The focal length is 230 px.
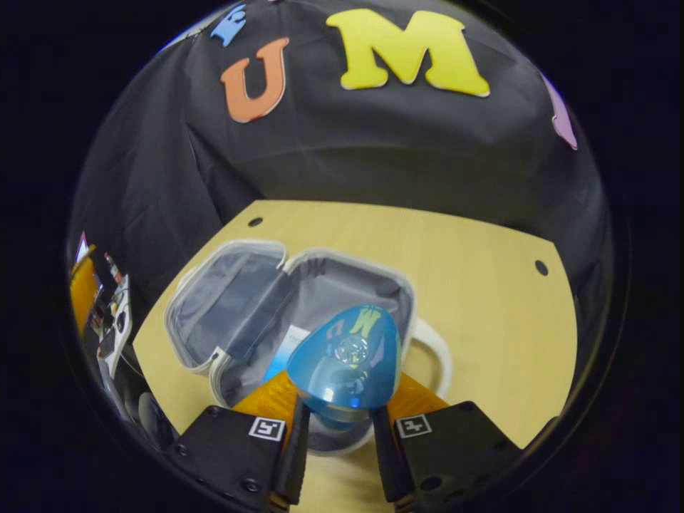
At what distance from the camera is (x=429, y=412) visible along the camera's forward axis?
0.066 m

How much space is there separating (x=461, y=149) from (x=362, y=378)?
57.9 centimetres

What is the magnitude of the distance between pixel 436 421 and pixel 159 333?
0.608m

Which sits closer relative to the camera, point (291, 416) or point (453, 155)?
point (291, 416)

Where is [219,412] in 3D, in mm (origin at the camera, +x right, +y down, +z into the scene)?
(-48, 67, 61)

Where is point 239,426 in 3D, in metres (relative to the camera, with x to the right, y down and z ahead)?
(-0.037, 0.067, 0.055)

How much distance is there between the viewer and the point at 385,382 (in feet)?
0.251

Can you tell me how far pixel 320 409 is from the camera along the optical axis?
0.079 metres

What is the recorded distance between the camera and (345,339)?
0.086 metres

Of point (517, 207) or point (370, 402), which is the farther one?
point (517, 207)

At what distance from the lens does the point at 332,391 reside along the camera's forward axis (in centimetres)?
7.2

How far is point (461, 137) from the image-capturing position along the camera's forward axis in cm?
42.7

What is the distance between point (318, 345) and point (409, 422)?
0.167ft

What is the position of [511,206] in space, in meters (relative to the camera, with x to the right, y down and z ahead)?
(0.450, -0.165, 0.495)

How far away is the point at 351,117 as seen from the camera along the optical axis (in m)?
0.494

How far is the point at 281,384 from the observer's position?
0.101m

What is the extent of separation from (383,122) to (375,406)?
605mm

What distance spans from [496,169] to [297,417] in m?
0.633

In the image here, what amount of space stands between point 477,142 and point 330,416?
1.990 ft

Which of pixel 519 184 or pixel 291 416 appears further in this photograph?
pixel 519 184

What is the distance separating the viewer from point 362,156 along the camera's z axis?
0.571 metres
